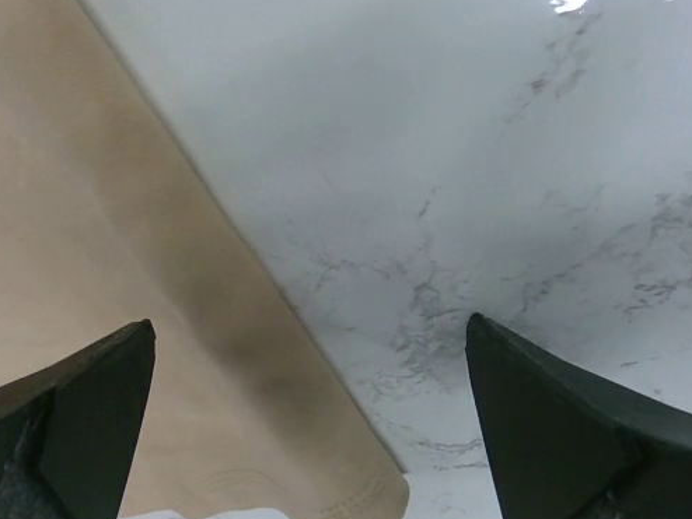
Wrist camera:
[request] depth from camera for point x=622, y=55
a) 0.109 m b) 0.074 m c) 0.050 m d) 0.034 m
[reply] a
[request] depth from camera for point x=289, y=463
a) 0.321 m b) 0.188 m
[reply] b
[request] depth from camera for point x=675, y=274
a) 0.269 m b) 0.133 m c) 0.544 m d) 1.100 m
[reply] b
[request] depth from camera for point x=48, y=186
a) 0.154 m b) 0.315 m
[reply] a
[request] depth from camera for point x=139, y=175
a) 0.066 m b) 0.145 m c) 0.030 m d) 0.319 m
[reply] b
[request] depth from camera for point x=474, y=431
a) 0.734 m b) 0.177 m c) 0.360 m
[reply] b
